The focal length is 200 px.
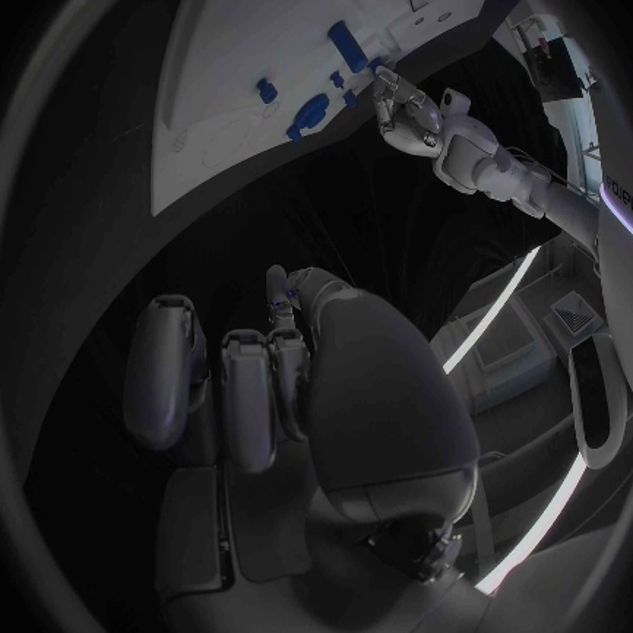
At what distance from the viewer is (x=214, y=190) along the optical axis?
260 mm

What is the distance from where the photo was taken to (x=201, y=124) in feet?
0.40

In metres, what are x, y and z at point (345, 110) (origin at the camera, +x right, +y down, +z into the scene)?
(0.062, -0.376, 0.349)

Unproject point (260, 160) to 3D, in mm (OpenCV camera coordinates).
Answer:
(-100, -222, 299)

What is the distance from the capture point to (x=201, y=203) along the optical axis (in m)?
0.26

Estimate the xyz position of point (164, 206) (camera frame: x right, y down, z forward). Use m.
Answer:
(-0.171, -0.098, 0.169)

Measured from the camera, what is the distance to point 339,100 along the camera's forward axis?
0.934 feet

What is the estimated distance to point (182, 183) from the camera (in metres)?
0.17

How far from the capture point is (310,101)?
22.2 cm

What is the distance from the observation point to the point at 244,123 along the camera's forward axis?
171 mm

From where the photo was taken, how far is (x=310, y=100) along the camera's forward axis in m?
0.22

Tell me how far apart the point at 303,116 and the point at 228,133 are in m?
0.13

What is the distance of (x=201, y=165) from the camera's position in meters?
0.17
